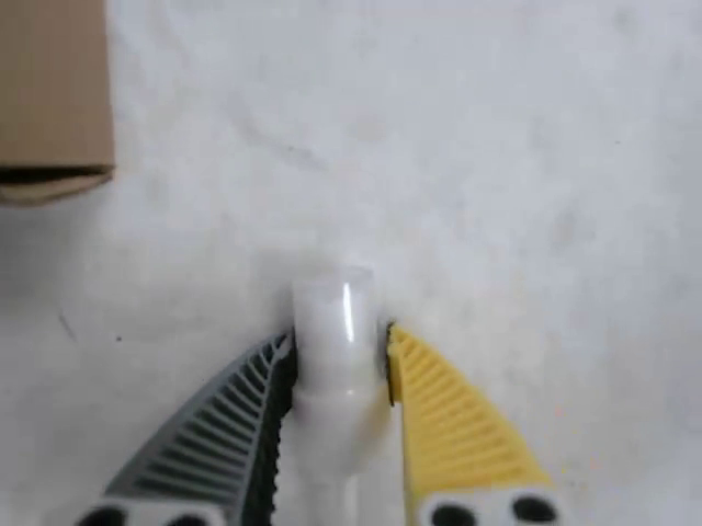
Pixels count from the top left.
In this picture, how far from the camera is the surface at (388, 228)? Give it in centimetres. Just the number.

14.6

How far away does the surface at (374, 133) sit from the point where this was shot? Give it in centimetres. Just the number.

13.9

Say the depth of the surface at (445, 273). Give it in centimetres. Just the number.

14.9

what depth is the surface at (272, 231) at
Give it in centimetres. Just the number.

14.3

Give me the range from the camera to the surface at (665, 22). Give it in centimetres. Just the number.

14.0

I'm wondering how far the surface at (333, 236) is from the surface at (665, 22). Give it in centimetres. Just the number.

11.2

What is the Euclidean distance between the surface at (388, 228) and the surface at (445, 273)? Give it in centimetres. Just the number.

2.2

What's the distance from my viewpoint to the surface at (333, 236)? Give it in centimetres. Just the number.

14.5

